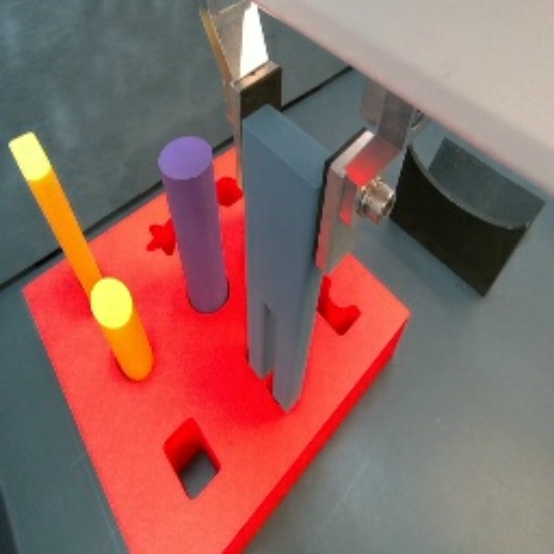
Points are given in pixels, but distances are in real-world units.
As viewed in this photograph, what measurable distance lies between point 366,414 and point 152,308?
189 mm

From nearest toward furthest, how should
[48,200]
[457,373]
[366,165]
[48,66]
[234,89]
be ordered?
[366,165] < [234,89] < [48,200] < [457,373] < [48,66]

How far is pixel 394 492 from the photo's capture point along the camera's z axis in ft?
0.835

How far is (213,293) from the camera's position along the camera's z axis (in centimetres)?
26.1

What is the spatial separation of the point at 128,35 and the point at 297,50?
0.787ft

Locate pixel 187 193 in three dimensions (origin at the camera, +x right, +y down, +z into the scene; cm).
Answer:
(-4.9, -3.8, 20.1)

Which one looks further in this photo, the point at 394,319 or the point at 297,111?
the point at 297,111

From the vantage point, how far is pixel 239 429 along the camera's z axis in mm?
227

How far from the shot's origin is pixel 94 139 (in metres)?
0.378

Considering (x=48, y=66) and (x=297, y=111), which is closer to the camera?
(x=48, y=66)

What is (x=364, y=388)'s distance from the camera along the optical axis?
280mm

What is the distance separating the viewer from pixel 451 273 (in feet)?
1.173

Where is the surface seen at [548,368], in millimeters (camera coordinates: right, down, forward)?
(252, 61, 304)

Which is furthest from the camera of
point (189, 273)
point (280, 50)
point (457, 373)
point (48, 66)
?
point (280, 50)

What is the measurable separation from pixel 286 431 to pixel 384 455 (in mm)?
94

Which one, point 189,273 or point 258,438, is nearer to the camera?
point 258,438

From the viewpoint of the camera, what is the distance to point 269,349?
0.224 metres

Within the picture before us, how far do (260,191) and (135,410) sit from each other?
6.27 inches

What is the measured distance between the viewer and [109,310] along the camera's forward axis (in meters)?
0.212

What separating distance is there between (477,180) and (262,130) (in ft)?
1.180

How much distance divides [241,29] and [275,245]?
6.6 centimetres

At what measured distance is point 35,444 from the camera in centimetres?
27.0

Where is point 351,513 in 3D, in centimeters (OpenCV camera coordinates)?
(6.0, 12.9, 24.7)
